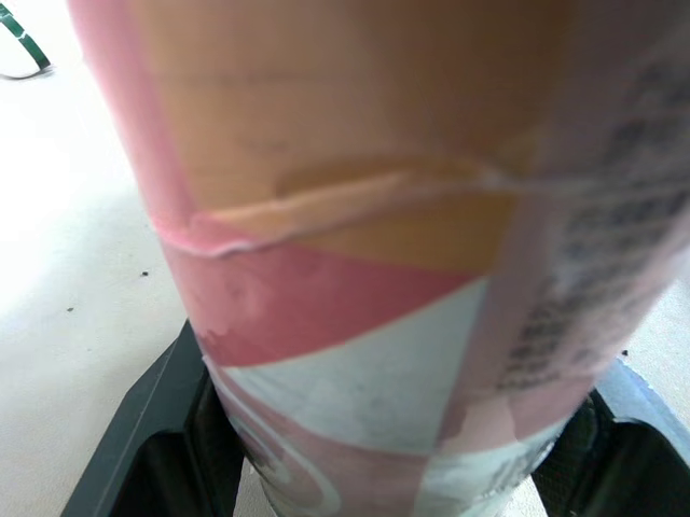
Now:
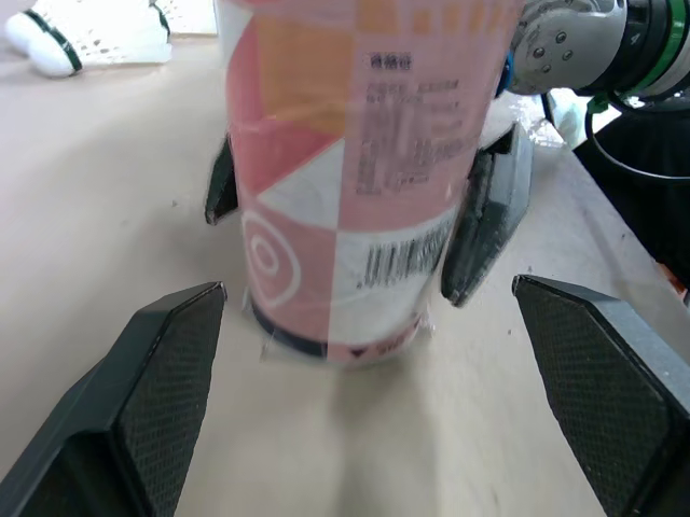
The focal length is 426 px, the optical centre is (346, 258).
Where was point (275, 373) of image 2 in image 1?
out of view
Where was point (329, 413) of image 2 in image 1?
out of view
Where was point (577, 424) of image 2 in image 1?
on the gripper
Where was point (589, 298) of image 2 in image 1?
on the gripper
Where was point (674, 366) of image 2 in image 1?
on the gripper
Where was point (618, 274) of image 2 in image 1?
out of view
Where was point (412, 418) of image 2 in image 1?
out of view
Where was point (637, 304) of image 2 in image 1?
out of view
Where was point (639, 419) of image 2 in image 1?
on the gripper
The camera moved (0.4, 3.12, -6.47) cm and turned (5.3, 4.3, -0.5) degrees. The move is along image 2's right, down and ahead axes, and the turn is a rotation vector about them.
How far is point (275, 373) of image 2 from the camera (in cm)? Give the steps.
Match in image 1: out of view, so can't triangulate
Depth ≈ 13.0 cm
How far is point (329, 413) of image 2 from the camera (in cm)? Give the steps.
Match in image 1: out of view, so can't triangulate
Depth ≈ 12.2 cm
